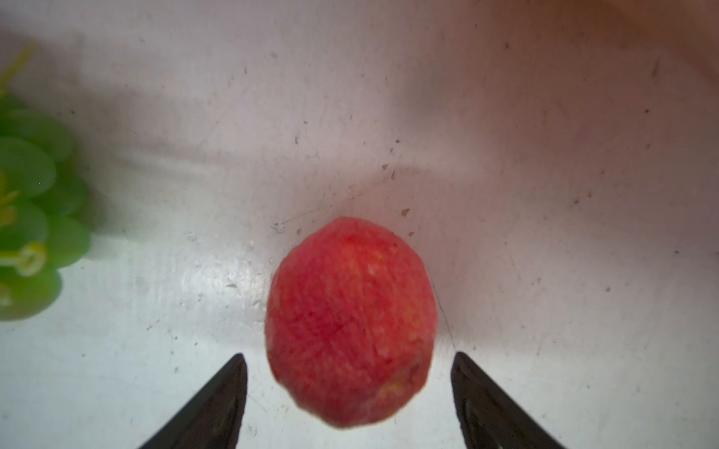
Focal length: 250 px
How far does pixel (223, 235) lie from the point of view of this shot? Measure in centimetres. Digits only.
11.3
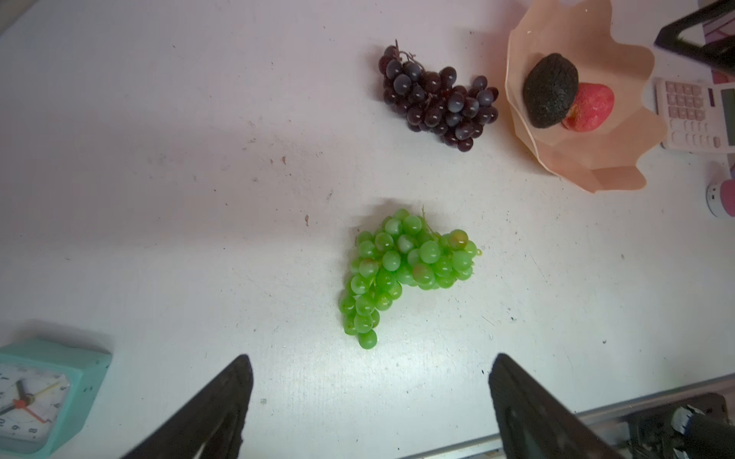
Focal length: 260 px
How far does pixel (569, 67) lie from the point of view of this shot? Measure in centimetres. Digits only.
33.1
